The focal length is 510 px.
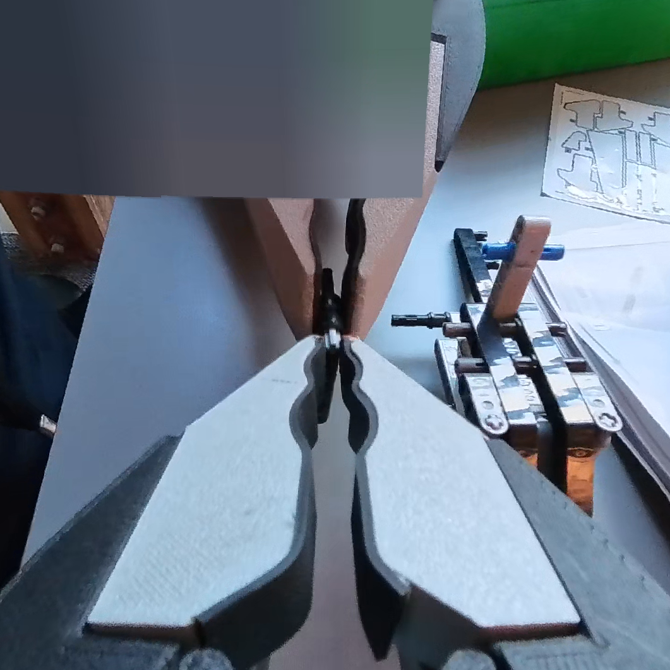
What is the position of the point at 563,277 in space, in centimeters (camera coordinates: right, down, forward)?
(11.3, -2.6, 25.5)

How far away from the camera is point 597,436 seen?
135 mm

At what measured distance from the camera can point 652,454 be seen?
189mm

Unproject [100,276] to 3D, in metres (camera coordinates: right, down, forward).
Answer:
(-0.108, -0.025, 0.240)

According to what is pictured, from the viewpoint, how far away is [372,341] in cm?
22.8

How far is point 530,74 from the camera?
355 millimetres

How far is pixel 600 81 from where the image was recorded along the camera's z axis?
1.214ft

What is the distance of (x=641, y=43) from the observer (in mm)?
369

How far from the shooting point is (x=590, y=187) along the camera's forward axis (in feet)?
0.99

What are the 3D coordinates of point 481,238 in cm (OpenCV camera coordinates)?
(7.5, -4.6, 26.6)

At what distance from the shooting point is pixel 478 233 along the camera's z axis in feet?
0.87

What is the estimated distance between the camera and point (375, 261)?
15.6 cm
